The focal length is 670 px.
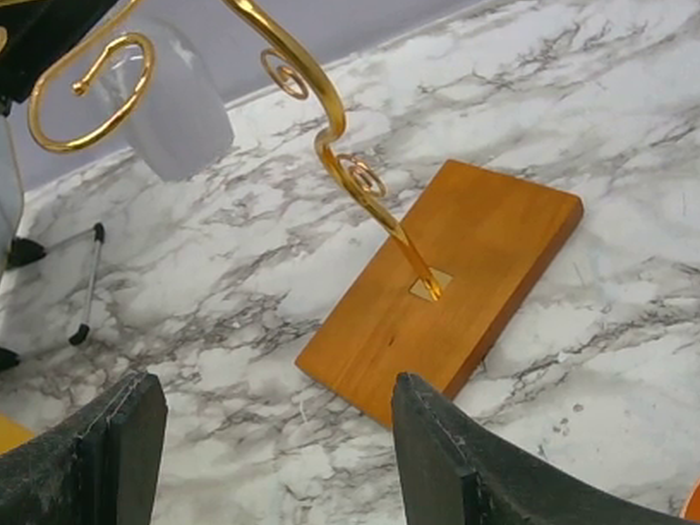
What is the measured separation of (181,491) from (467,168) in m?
0.34

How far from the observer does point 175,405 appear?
1.870 feet

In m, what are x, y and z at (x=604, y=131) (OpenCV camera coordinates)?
(0.196, -0.101, 0.541)

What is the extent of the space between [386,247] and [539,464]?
44.8cm

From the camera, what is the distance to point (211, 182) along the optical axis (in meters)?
0.73

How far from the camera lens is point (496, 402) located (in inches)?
17.77

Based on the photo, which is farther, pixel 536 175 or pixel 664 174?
pixel 536 175

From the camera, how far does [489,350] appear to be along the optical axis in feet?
1.56

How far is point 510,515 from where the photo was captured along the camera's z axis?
0.234ft

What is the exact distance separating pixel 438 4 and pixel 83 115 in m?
0.44

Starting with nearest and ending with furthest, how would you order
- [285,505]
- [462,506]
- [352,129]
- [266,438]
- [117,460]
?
1. [462,506]
2. [117,460]
3. [285,505]
4. [266,438]
5. [352,129]

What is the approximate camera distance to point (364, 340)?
50.0cm

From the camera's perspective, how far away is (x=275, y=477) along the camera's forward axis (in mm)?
489

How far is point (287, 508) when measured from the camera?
471mm

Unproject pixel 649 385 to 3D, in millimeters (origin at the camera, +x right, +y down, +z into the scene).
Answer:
(182, 75, 417)

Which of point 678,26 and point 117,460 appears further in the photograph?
point 678,26

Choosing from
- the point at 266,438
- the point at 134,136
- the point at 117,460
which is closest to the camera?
the point at 117,460

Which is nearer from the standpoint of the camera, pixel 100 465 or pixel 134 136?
pixel 100 465

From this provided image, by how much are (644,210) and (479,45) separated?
0.845 ft

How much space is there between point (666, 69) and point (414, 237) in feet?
0.78

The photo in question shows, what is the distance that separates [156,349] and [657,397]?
422mm

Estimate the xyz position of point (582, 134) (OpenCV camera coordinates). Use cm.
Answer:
(18.2, -10.0, 54.8)

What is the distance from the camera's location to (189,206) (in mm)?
721
